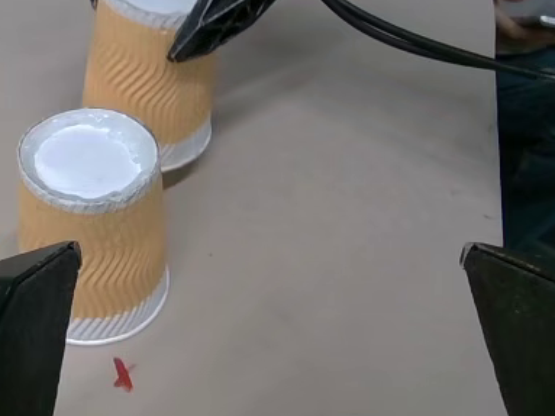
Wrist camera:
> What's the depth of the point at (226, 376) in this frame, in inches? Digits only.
10
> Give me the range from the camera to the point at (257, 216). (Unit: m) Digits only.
0.31
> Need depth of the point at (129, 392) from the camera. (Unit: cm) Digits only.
23
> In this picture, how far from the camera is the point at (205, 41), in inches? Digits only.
10
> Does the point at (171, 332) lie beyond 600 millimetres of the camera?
no
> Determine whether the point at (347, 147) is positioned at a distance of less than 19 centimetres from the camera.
no
